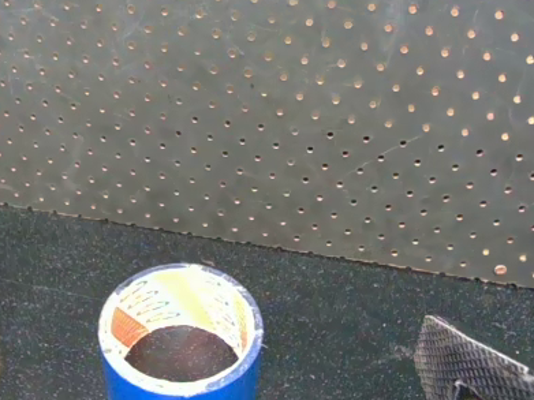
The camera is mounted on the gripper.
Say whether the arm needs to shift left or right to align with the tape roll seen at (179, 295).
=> Left.
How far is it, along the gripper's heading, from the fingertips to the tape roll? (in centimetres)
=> 14.8 centimeters.
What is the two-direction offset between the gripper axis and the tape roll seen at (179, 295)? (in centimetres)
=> Left 2.2 centimeters, down 12.4 centimeters.
